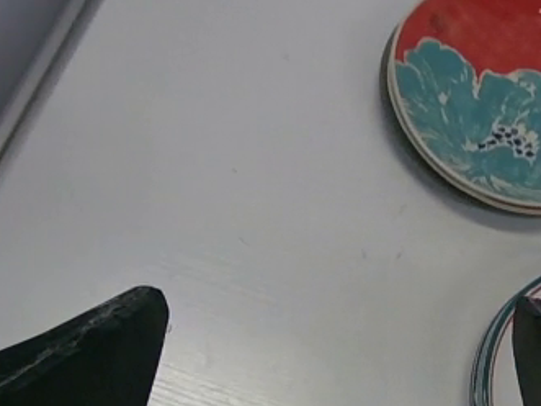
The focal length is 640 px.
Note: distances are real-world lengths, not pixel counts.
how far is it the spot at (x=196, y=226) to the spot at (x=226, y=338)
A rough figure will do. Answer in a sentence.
It's about 85 mm.
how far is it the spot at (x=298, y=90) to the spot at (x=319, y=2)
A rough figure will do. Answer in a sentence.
It's about 95 mm.
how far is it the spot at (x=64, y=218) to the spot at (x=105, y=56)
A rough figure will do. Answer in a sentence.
It's about 139 mm.
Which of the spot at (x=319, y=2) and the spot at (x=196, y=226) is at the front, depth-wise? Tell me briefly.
The spot at (x=196, y=226), I think.
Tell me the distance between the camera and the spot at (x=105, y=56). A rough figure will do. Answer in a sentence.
That's 533 mm.
